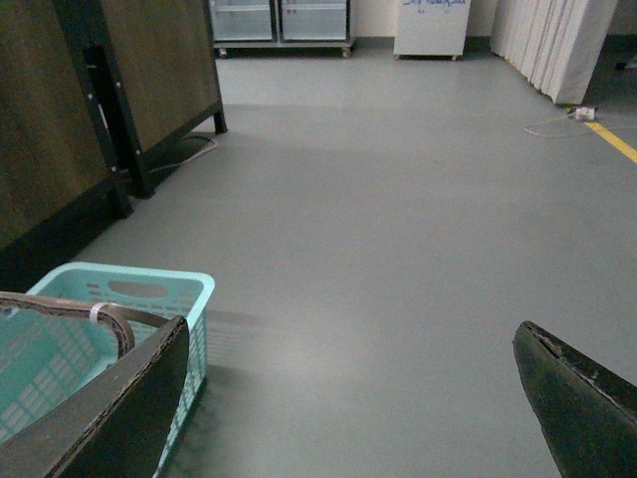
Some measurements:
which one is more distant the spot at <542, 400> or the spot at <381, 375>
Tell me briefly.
The spot at <381, 375> lies farther out.
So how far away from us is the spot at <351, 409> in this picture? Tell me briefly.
I'd estimate 25.3 in.
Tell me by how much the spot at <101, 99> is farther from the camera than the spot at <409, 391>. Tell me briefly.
16.0 in.
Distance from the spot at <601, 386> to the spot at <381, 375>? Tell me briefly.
They're about 25.8 in apart.
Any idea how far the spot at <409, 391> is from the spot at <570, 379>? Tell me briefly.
Around 25.0 in.
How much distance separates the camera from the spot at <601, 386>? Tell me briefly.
Maybe 2.9 in.
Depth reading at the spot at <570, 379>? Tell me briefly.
The spot at <570, 379> sits about 3.1 in away.
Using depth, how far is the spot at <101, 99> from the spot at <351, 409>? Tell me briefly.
Around 40.2 in, point to point.
